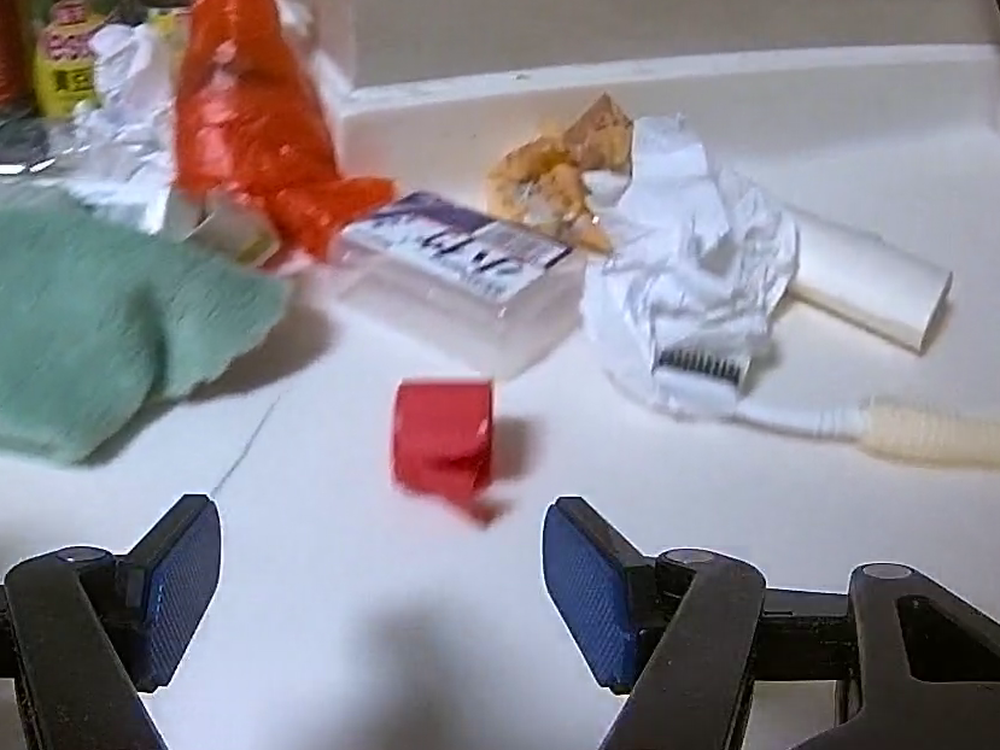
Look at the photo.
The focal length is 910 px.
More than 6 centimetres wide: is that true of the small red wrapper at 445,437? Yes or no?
No.
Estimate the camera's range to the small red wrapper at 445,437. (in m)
0.248 metres.
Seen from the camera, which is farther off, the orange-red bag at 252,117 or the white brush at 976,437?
The orange-red bag.
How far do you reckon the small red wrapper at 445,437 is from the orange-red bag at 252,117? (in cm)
18.0 centimetres.
